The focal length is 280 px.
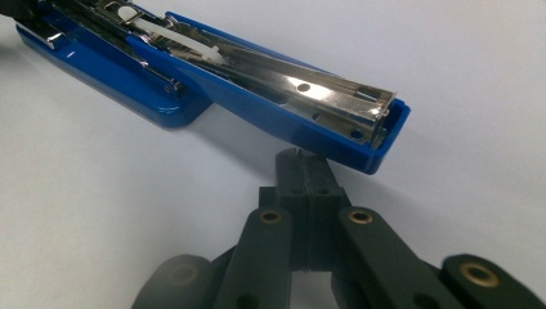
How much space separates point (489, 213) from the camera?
0.109 metres

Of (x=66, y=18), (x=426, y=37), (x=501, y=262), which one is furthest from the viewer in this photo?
(x=426, y=37)

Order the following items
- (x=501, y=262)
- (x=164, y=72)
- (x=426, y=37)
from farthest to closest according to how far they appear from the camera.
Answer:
(x=426, y=37), (x=164, y=72), (x=501, y=262)

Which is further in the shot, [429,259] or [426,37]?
[426,37]

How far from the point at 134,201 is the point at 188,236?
28 millimetres

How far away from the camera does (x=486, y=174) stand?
118 millimetres

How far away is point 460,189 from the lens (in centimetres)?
11.4

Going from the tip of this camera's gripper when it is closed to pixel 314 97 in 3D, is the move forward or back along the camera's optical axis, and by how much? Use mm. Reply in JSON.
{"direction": "back", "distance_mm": 22}

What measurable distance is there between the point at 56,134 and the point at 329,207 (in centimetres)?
13.1

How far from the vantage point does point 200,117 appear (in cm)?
13.4

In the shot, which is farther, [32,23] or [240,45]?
[32,23]

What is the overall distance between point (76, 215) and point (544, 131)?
0.207m

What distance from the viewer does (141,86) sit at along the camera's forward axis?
0.130m

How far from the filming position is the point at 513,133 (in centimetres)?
12.9

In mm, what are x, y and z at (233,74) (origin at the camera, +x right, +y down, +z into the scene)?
(-14, -30, 104)

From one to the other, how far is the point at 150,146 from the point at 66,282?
0.193ft

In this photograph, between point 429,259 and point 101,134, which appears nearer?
point 429,259

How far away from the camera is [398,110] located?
0.288ft

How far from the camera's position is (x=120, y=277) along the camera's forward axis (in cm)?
9.7

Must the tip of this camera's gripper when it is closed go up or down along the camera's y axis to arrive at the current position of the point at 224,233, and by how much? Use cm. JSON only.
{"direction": "down", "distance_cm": 2.3}

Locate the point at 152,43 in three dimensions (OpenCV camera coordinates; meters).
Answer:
(-0.050, -0.046, 0.116)

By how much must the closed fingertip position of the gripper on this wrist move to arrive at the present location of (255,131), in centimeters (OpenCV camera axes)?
(-1.7, -1.7, 1.7)

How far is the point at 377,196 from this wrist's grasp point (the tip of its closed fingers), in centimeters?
3.5

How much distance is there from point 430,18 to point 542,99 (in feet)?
0.257

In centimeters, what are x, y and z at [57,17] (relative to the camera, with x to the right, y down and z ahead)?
(-11.4, -7.3, 14.7)

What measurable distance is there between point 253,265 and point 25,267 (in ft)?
0.320

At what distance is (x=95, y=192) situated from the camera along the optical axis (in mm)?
114
